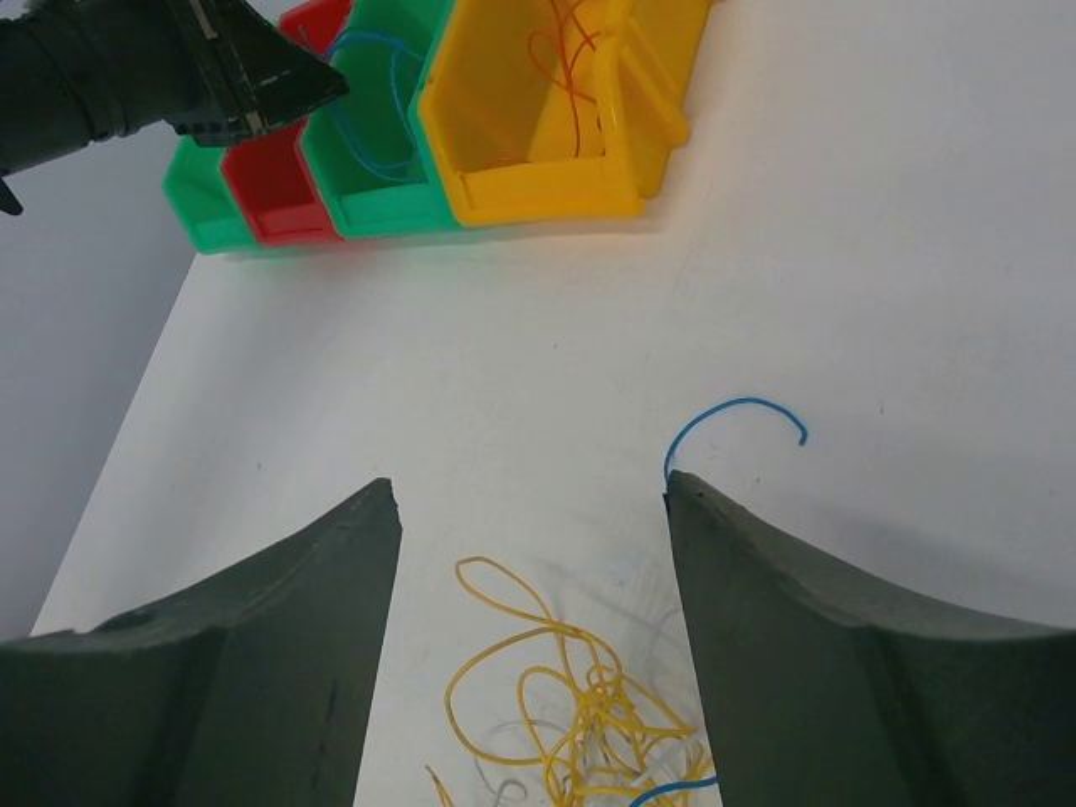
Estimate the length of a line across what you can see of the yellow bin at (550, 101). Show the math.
Real size ≈ 13.3 cm
Opposite edges: (419, 112), (681, 112)
Size in the image = 681 − 419 = 262 px
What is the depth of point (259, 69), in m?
0.358
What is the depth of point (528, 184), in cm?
33.3
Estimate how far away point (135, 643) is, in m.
0.061
